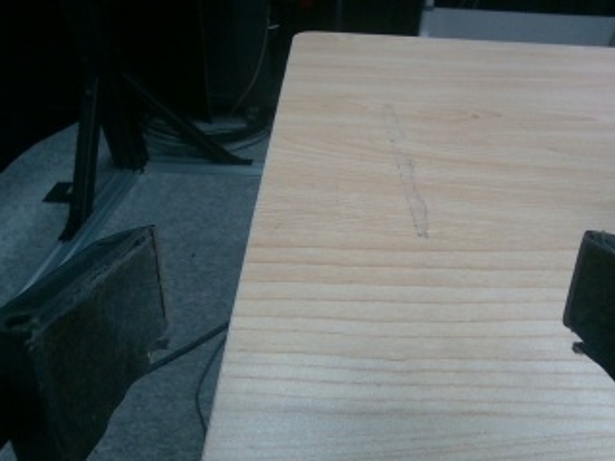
In this image, the depth of the surface at x=525, y=97 is roughly thirteen inches.
Between the surface at x=362, y=244 and the surface at x=91, y=356, the one closer to the camera is the surface at x=91, y=356.
The depth at the surface at x=33, y=137 is fifty-seven inches.
From where the picture was taken, the surface at x=569, y=394 is about six inches away.
